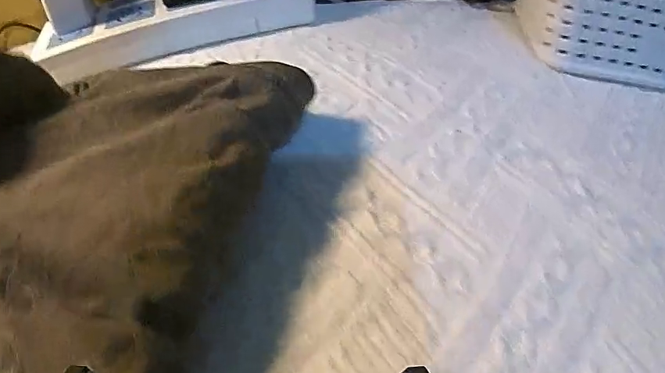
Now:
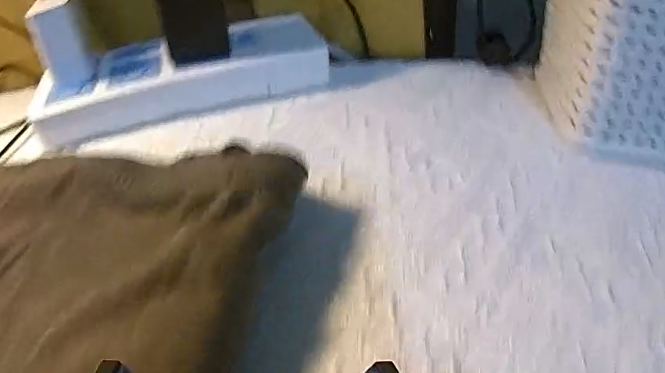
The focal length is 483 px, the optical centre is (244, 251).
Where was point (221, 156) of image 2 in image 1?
[207, 72]
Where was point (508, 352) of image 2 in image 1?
[482, 234]
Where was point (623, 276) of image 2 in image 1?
[598, 175]
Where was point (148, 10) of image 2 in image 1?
out of view
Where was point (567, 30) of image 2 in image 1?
out of view
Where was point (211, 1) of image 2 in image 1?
out of view
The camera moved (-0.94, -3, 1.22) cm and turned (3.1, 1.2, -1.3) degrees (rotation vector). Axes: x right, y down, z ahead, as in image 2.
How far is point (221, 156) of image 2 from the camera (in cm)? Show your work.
Match in image 1: (207, 72)
Lens distortion: too large to triangulate
Estimated depth ≈ 19.7 cm
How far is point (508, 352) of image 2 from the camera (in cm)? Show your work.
Match in image 1: (482, 234)
Lens distortion: too large to triangulate
Estimated depth ≈ 14.4 cm
